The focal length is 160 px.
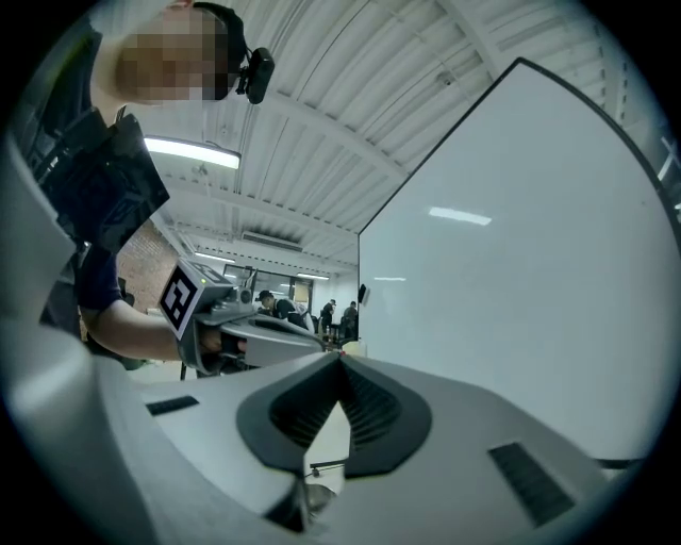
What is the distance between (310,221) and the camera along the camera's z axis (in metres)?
2.96

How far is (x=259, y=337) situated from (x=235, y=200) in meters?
2.90

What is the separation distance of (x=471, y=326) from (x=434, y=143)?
6.679ft

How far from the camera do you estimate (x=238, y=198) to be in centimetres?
226.5

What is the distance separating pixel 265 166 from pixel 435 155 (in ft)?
6.93

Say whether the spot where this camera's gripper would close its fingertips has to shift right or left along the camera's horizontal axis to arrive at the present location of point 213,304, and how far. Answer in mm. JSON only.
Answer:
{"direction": "left", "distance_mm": 129}

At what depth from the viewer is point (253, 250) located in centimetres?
408.1

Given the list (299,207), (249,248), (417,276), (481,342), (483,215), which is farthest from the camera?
(249,248)

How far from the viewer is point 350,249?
13.031ft

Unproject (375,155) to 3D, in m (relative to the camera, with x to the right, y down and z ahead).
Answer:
(0.396, -1.234, 1.510)

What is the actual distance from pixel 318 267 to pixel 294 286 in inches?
34.70

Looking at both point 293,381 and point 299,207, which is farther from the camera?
point 299,207

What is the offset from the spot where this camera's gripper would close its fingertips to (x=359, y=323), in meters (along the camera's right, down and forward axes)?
(0.133, 0.277, 0.849)

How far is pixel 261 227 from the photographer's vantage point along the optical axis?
329.2 cm

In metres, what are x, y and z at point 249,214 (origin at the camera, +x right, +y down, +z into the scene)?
(-1.746, -1.080, 2.827)

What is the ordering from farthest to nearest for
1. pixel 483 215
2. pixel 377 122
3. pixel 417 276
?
pixel 377 122 > pixel 417 276 > pixel 483 215

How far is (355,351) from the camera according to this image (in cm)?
81.1

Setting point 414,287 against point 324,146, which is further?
point 324,146

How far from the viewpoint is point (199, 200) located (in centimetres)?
226.4

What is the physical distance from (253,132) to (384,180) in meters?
1.75

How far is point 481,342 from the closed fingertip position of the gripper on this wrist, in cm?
40.0

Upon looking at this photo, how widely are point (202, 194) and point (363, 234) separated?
8.722ft

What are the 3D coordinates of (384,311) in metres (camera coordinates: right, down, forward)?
(0.212, 0.193, 0.712)

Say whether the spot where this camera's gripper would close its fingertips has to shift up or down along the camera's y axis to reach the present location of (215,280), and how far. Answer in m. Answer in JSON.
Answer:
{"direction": "up", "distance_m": 0.040}

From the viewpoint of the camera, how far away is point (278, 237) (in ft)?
12.36

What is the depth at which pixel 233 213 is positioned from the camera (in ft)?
9.03

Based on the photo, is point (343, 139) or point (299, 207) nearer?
point (343, 139)
